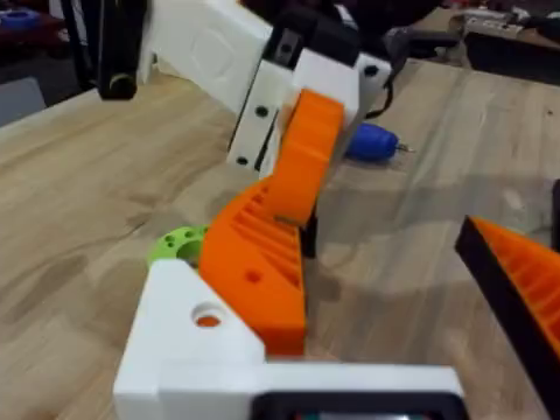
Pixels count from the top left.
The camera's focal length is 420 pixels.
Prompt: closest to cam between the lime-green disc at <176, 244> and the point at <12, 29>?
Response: The nearer one is the lime-green disc at <176, 244>.

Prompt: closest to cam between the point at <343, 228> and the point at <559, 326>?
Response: The nearer one is the point at <559, 326>.

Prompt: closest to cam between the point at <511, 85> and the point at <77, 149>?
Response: The nearer one is the point at <77, 149>.

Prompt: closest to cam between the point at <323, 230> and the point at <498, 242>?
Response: The nearer one is the point at <498, 242>.

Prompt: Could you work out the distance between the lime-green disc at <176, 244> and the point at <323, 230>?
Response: Best guess: 15cm.

